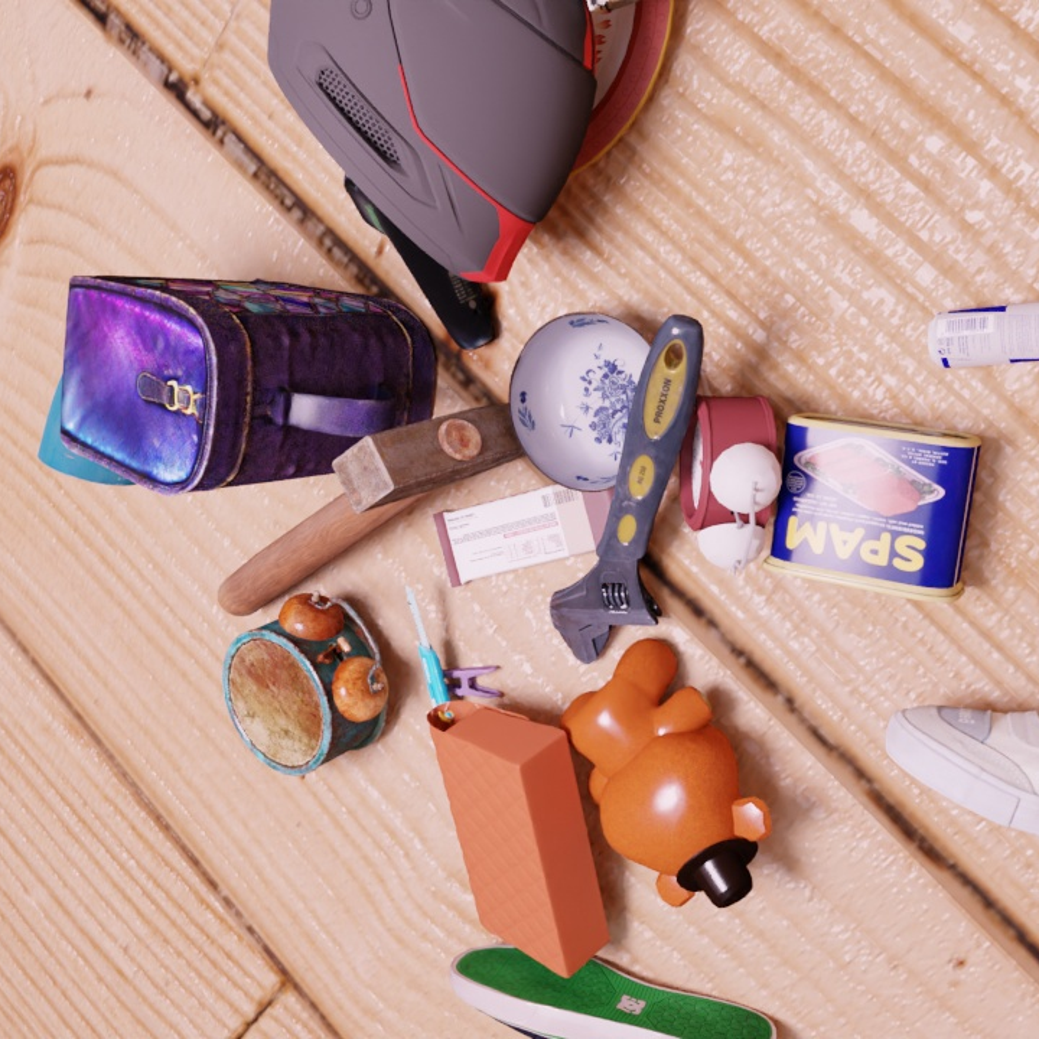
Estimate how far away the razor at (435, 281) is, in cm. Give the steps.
Edges: (347, 179), (475, 349)
Actual size parallel to the image plane ≈ 14.6 cm
Size in pixels = √((475 − 347)² + (349 − 179)²) = 213 px
Focal length ≈ 1320 px
Distance = focal length × actual size ÷ size in pixels = 1320 × 14.6 ÷ 213 = 90.5 cm
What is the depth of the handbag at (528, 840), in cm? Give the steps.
Edges: (491, 706), (561, 976)
Actual size parallel to the image plane ≈ 19.2 cm
Size in pixels = √((561 − 491)² + (976 − 706)²) = 279 px
Distance = focal length × actual size ÷ size in pixels = 1320 × 19.2 ÷ 279 = 90.8 cm
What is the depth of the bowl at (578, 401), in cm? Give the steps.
Edges: (578, 313), (579, 490)
Actual size parallel to the image plane ≈ 11.5 cm
Size in pixels = √((579 − 578)² + (490 − 313)²) = 177 px
Distance = focal length × actual size ÷ size in pixels = 1320 × 11.5 ÷ 177 = 85.8 cm
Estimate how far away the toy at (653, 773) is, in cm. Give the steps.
Edges: (615, 666), (748, 895)
Actual size parallel to the image plane ≈ 17.1 cm
Size in pixels = √((748 − 615)² + (895 − 666)²) = 265 px
Distance = focal length × actual size ÷ size in pixels = 1320 × 17.1 ÷ 265 = 85.2 cm
